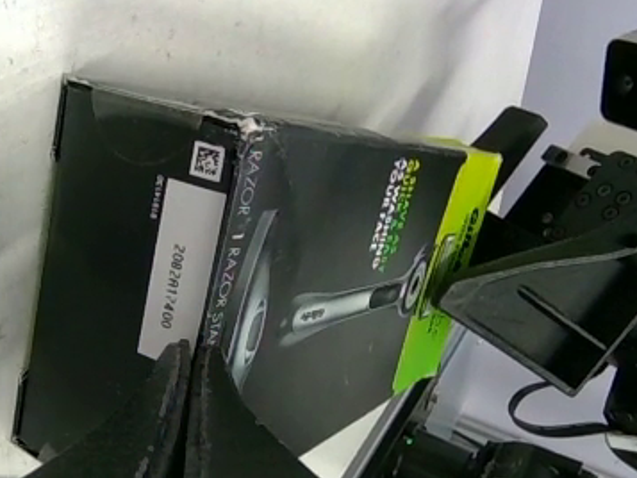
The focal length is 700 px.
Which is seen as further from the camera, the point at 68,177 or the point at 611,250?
the point at 611,250

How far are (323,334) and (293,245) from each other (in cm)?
4.3

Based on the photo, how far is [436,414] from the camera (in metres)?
0.792

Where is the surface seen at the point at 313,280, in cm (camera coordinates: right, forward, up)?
(-0.2, 18.2, -1.1)

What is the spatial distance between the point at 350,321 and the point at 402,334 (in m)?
0.051

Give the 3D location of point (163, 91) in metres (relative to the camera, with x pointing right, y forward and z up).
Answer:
(-0.044, 0.195, 0.041)

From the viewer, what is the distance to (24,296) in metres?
0.166

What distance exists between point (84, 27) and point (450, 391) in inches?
28.22

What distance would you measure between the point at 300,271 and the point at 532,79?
1.970ft

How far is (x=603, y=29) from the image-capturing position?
0.665 m

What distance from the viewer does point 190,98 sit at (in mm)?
207

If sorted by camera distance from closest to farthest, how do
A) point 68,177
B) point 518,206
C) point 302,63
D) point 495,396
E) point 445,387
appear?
point 68,177 → point 302,63 → point 518,206 → point 445,387 → point 495,396

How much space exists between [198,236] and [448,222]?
0.448 ft

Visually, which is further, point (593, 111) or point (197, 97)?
point (593, 111)

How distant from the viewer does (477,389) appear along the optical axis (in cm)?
94.7

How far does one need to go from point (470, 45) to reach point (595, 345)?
23.2cm

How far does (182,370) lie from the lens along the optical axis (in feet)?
0.401

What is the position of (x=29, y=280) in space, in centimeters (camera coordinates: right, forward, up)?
(-7.1, 16.6, -1.0)

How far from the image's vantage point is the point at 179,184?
14.4 cm

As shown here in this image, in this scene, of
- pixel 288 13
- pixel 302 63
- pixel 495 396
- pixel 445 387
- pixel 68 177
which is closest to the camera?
pixel 68 177

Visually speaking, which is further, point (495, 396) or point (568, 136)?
point (495, 396)

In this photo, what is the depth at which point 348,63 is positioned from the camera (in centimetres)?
30.2

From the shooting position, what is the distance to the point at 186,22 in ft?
0.640
